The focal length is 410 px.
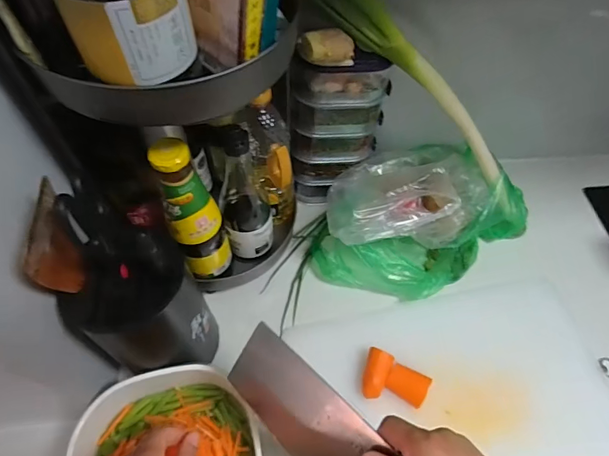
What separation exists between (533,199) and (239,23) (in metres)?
0.74

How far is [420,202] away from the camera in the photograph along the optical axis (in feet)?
2.21

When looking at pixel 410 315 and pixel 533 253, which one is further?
pixel 533 253

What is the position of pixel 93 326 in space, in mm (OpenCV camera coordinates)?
(-215, 100, 429)

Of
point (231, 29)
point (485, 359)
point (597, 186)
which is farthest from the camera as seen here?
point (597, 186)

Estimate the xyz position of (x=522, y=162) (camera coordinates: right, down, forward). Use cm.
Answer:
(46.0, -13.9, 86.4)

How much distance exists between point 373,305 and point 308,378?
284mm

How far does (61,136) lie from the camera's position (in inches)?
15.68

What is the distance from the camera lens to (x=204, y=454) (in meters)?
0.48

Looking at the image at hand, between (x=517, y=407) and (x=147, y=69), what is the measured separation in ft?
2.04

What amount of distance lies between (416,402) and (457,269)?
0.21 m

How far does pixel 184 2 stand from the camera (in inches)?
11.32

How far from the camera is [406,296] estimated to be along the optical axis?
631 mm

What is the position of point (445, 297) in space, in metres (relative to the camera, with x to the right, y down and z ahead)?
(0.215, 0.106, 0.629)

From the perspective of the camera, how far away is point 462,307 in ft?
2.04

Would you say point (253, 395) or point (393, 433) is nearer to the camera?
point (393, 433)

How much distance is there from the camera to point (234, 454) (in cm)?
48.9

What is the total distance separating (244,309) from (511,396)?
0.46 m

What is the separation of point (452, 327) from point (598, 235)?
1.153 ft

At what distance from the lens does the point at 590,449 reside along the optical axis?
1.855 feet

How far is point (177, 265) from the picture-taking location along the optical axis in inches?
17.43

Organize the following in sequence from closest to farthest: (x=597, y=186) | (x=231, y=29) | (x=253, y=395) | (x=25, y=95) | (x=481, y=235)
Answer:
1. (x=231, y=29)
2. (x=25, y=95)
3. (x=253, y=395)
4. (x=481, y=235)
5. (x=597, y=186)

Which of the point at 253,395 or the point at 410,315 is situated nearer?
the point at 253,395
